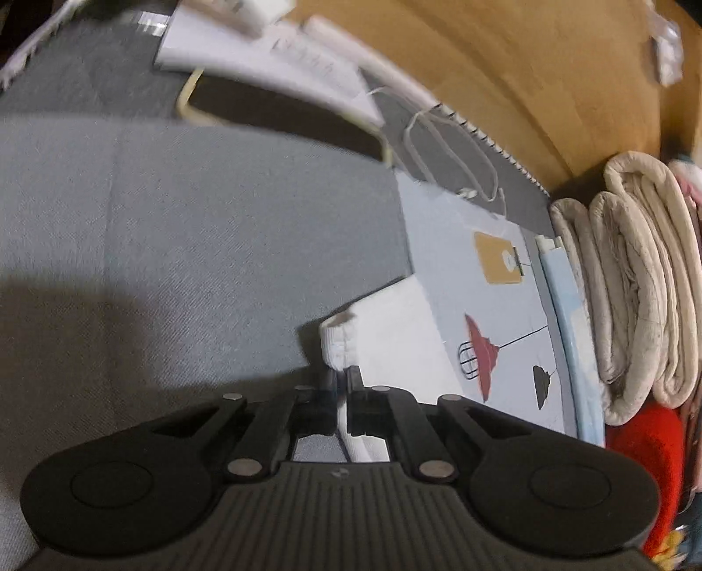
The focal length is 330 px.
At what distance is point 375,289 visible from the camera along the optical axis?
8.44 inches

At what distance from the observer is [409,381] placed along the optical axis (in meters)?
0.198

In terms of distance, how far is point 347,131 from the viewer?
0.808ft

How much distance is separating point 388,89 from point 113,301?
0.348 meters

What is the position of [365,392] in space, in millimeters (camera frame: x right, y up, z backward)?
(8, -34, -108)

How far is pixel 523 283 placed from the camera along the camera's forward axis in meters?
0.388

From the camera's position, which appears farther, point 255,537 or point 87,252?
point 87,252

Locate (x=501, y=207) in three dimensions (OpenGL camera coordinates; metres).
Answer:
(0.227, 0.122, -0.417)

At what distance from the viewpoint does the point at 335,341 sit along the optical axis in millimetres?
170

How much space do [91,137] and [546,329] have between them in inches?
21.39

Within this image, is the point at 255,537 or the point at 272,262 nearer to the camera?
the point at 255,537

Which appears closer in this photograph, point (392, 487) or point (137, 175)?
point (392, 487)

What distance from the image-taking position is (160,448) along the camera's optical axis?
59 millimetres

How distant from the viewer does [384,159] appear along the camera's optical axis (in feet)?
0.878

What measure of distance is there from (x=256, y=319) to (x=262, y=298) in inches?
0.48

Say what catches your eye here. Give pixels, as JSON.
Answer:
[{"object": "white cable", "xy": [454, 157]}]

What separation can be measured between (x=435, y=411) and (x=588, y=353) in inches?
24.27

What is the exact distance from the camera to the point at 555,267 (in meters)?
0.497
